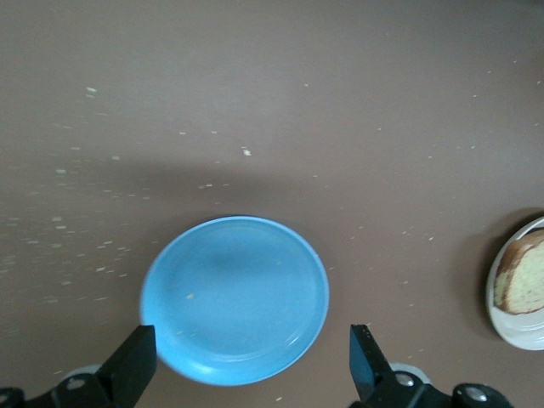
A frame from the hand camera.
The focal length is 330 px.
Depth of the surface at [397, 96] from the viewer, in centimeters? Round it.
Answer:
36 centimetres
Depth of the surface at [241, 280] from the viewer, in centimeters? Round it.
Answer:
37 centimetres
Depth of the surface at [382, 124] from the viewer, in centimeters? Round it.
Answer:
37 centimetres
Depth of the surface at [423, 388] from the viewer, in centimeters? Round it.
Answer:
10 centimetres
